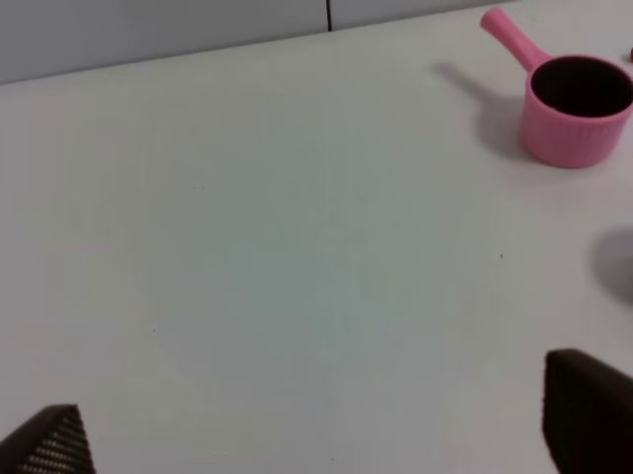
From the camera, how far is point (455, 32)?
Answer: 68cm
Depth-wise, how much farther is point (368, 177) than point (90, 313)?
Answer: 7cm
Under 20cm from the camera, point (177, 405)? Reply YES or NO.
Answer: NO
Pick the farther one: point (58, 24) or point (203, 200).
Answer: point (58, 24)
What's the z-distance of point (166, 186) from the camera?
Answer: 55cm
